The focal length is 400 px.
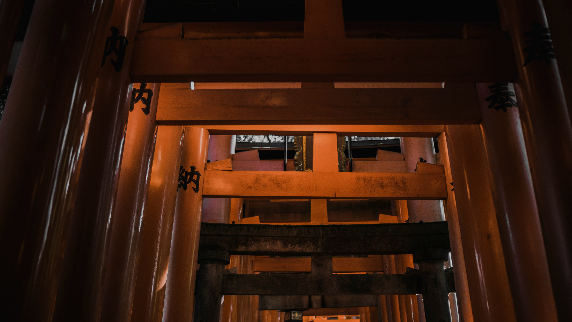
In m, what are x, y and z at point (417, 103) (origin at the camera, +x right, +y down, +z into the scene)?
(1.22, -0.53, 3.69)

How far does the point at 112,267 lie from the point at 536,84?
3.33 m

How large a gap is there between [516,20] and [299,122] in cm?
190

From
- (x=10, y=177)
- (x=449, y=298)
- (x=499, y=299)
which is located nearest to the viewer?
(x=10, y=177)

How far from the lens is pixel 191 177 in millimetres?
5270

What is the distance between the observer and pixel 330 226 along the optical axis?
19.7 feet

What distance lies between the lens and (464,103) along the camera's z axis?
11.7ft

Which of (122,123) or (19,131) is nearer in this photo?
(19,131)

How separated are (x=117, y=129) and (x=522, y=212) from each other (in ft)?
9.50

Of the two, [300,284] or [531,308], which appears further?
[300,284]

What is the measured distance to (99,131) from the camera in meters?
2.56

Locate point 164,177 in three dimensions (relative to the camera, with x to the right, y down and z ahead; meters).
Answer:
(-1.33, 0.18, 4.39)

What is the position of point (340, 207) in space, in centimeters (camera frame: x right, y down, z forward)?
(173, 147, 1261)

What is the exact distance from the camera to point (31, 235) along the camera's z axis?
1.64 meters

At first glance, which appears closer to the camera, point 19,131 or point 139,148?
point 19,131

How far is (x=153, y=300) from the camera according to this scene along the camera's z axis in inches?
156

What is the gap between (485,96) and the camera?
3.43 m

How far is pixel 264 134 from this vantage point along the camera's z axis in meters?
5.33

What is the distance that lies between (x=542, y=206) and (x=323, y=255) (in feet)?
12.2

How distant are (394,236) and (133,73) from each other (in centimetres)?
441

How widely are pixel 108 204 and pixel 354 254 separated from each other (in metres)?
4.96

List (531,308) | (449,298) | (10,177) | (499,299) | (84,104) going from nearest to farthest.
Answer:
(10,177) → (84,104) → (531,308) → (499,299) → (449,298)

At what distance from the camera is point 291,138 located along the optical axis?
53.5 ft
